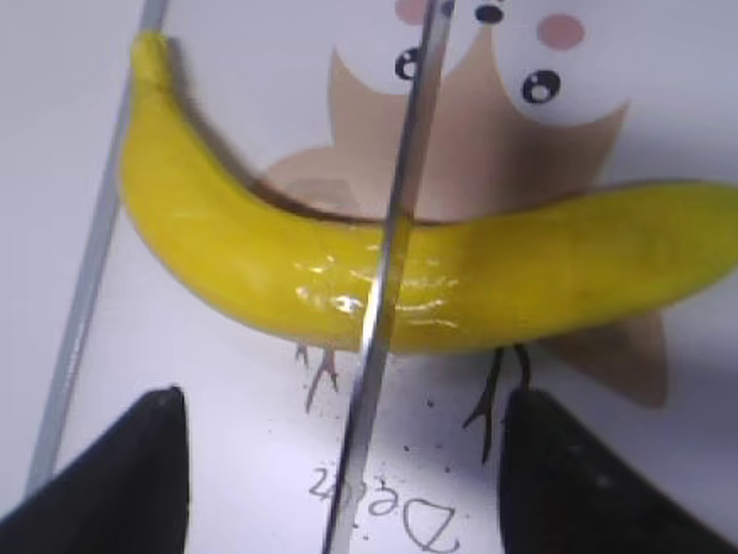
the thin blade at column 421, row 88 further than 10 cm from cam Yes.
Which of the board at column 735, row 54 and the point at column 554, row 522 is at the front, depth-wise? Reply in plain English. From the camera's viewpoint, the closer of the board at column 735, row 54 and the point at column 554, row 522 is the point at column 554, row 522.
Along the viewing direction, how far away is the point at column 341, row 401 (cm)? A rough figure will do. Reply in plain English. The point at column 341, row 401 is at a depth of 26 cm.
